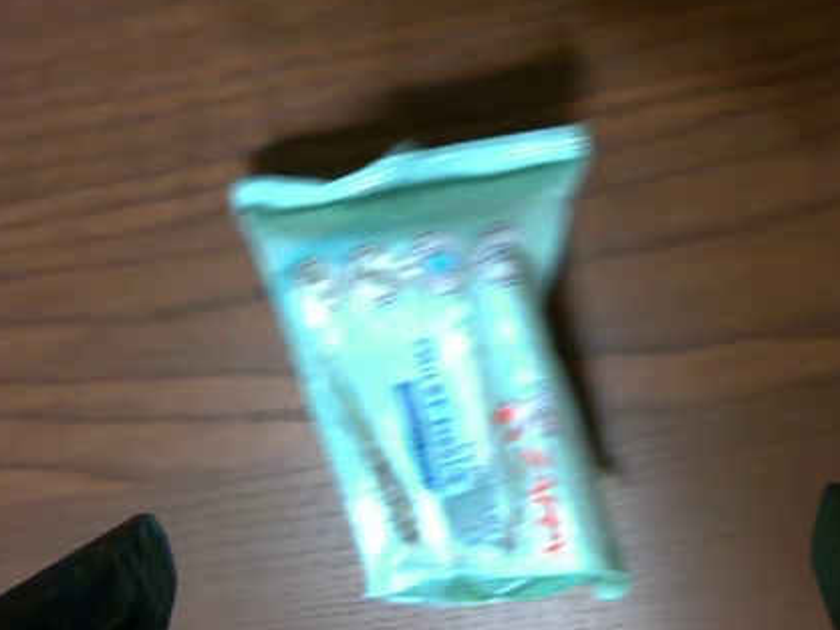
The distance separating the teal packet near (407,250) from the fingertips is seven centimetres.
